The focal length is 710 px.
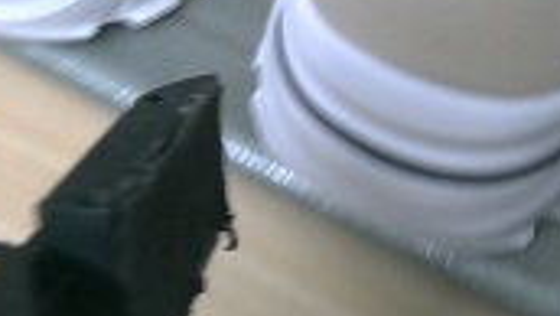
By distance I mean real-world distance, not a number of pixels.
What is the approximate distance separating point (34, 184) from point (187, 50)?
0.045m

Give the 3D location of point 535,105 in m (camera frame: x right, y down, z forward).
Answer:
(0.043, -0.009, 0.114)

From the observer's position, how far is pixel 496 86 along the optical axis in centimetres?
11.3

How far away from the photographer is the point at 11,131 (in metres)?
0.177

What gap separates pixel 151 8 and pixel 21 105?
0.128ft

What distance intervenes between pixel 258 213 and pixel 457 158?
52mm

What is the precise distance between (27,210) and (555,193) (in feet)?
0.375

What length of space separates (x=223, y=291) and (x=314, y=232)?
0.022m

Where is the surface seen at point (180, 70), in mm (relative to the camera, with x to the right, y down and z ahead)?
(-23, -21, 169)

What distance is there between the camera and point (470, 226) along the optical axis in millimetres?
135

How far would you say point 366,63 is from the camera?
0.391ft

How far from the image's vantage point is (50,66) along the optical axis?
0.175 m

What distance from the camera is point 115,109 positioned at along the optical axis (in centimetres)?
17.3

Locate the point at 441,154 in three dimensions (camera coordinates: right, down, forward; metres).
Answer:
(0.028, -0.001, 0.123)

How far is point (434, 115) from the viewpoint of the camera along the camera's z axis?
118 mm

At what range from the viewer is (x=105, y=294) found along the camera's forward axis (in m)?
0.073

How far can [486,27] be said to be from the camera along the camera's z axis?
105 millimetres
